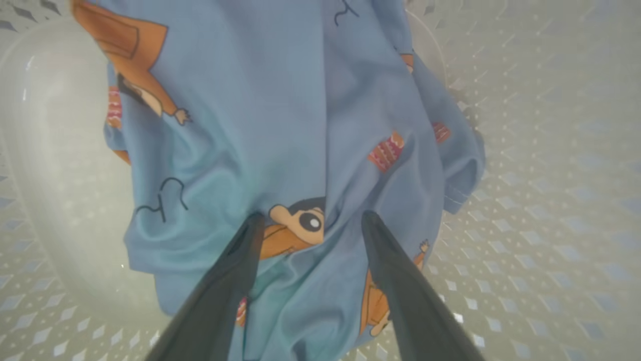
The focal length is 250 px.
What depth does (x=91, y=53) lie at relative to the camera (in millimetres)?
91
